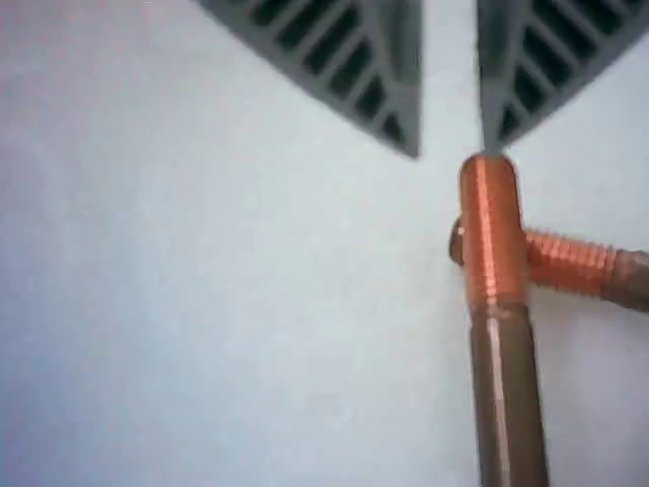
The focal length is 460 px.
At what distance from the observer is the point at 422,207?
18.1 cm

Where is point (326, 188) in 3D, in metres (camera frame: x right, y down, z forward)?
(0.005, -0.019, 0.176)

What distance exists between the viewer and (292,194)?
0.178 m

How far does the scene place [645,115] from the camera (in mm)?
161

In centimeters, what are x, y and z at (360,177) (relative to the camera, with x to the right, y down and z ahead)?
(1.8, -2.3, 17.4)

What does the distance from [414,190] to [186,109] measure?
88 mm

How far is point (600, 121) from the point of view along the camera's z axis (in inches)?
6.37

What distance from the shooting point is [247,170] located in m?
0.172

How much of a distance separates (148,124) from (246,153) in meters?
0.035

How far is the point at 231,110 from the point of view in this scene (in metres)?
0.158

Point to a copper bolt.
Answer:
[494,305]

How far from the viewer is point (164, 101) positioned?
15.6cm

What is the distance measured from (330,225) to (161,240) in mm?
69

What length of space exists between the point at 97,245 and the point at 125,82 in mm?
71

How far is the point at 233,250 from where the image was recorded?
193 mm
